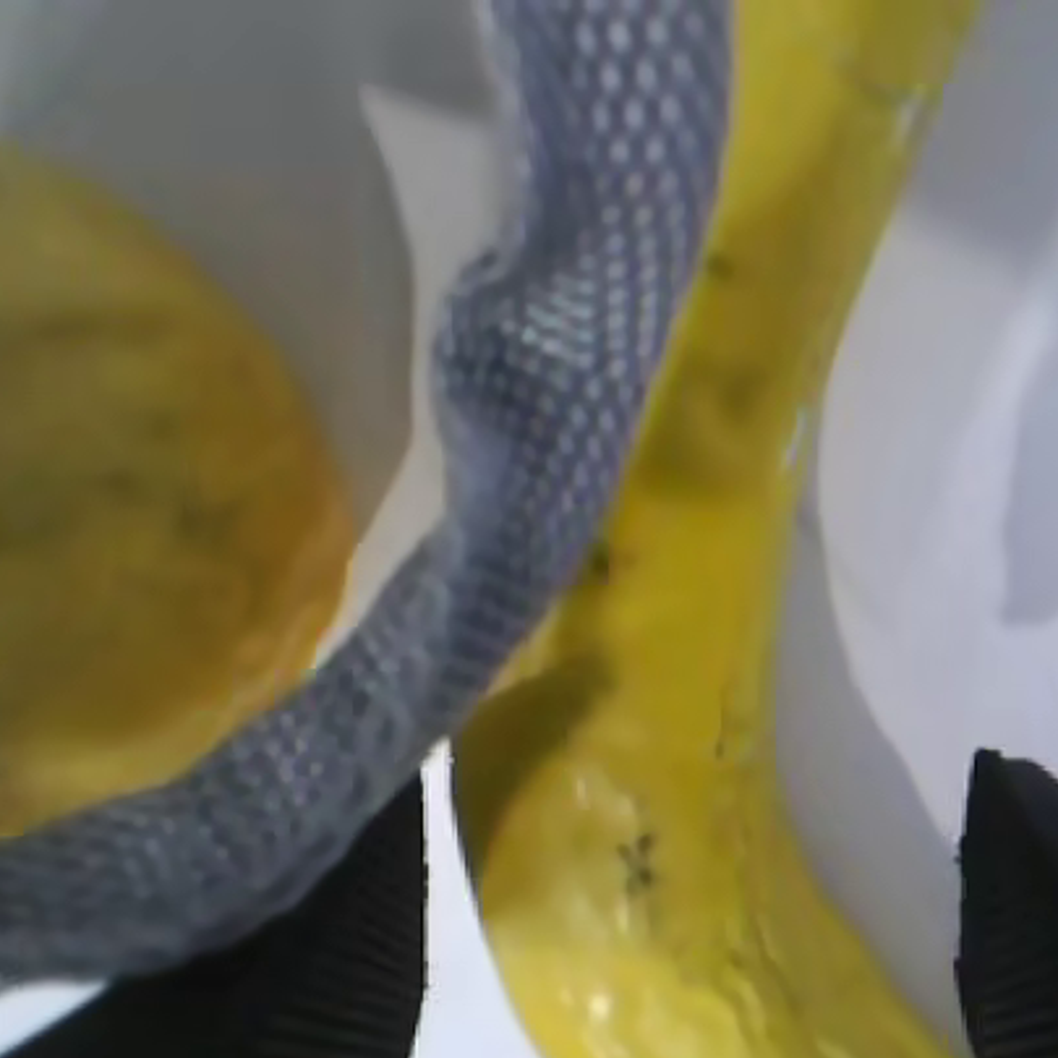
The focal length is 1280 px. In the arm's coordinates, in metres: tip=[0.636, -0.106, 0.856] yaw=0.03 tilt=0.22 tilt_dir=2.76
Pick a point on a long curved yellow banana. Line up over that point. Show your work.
Long curved yellow banana: at (706, 1007)
Where the gripper would land: (687, 843)
Error right in the picture ~ 0.001 m
Error up in the picture ~ -0.018 m
Picture right, in the arm's axes = (cos(yaw), sin(yaw)) = (cos(0.03), sin(0.03)) = (1.000, 0.030)
Picture up, in the arm's axes = (-sin(yaw), cos(yaw)) = (-0.030, 1.000)
Move = error right * picture right + error up * picture up = 0.001 * (1.000, 0.030) + (-0.018) * (-0.030, 1.000) = (0.002, -0.018) m
Goal = tip + move = (0.636, -0.106) + (0.002, -0.018) = (0.638, -0.124) m
Distance to move = sqrt(0.002**2 + (-0.018)**2) = 0.018 m
Lined up before the move (within 0.02 m)? 0.018 < 0.02, so yes
